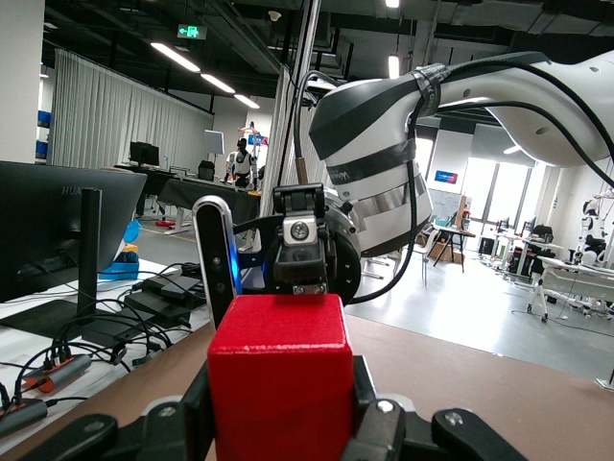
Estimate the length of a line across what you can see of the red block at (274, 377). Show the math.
Actual span ≈ 4.8 cm
Endpoints: (210, 377), (352, 377)
Span in the image = 352 - 210 = 142 px
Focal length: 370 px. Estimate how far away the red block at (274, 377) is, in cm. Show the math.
Distance = focal length * actual span / span in the image = 370 * 4.8 / 142 = 12.5 cm
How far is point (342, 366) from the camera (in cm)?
12.4
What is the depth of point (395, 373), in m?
0.968
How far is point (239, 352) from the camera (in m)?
0.123
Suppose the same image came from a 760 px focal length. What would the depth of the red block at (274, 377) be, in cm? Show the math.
Distance = focal length * actual span / span in the image = 760 * 4.8 / 142 = 25.7 cm
